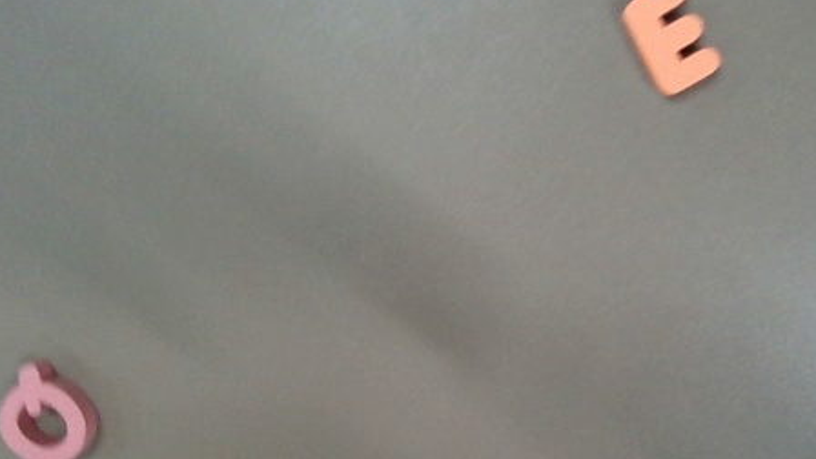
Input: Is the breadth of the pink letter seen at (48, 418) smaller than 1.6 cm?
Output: no
